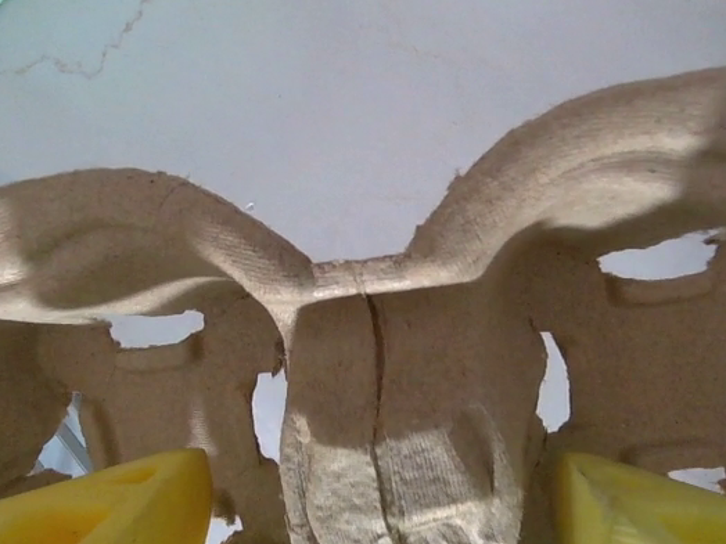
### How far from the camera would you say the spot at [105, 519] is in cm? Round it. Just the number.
7

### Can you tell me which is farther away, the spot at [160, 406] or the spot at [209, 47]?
spot at [209, 47]

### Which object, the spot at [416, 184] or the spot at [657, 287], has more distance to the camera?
spot at [416, 184]

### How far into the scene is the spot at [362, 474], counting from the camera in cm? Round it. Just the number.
7

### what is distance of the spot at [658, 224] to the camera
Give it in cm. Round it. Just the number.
9

